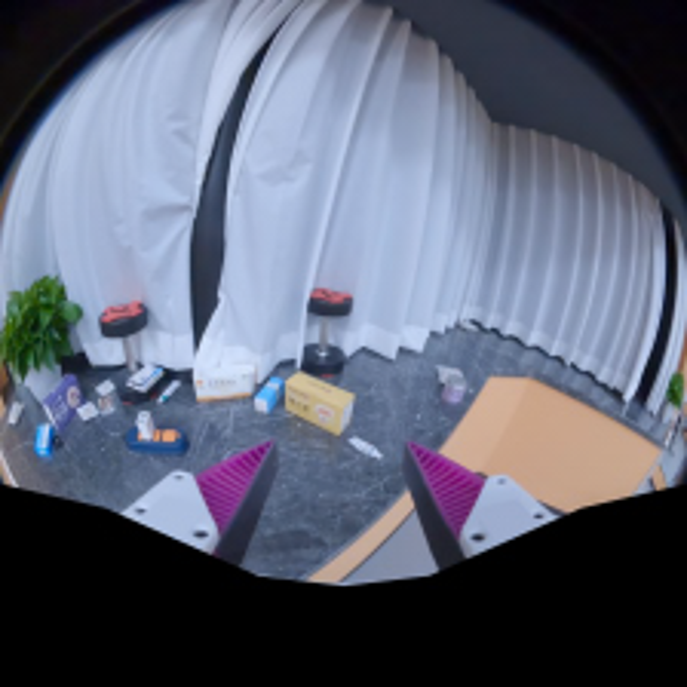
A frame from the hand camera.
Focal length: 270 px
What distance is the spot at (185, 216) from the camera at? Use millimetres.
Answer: 521 millimeters
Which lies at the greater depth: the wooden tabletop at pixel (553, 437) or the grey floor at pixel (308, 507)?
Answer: the wooden tabletop
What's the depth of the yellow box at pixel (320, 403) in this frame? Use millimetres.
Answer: 652 millimeters
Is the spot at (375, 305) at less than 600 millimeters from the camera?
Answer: nope
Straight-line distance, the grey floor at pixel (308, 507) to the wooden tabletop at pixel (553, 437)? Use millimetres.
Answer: 898 millimeters
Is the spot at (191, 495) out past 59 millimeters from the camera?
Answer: yep
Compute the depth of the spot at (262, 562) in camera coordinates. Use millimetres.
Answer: 323 millimeters
